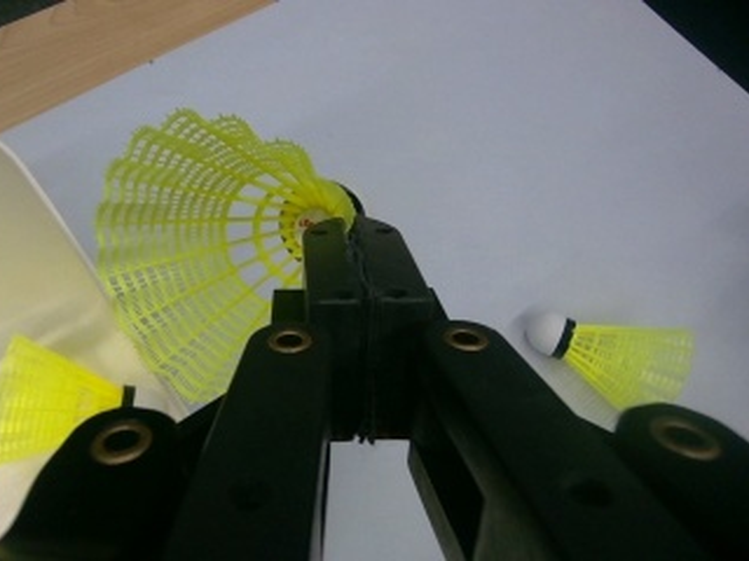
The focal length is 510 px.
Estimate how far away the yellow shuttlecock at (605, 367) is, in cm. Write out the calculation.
Physical size ≈ 4.3 cm
Opposite edges: (602, 396), (611, 327)
Size in pixels = √((611 − 602)² + (396 − 327)²) = 70 px
Depth = focal length × physical size / size in pixels = 510 × 4.3 / 70 = 31.3 cm
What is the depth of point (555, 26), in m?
0.427
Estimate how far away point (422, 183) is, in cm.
35.8
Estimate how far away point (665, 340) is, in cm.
28.8
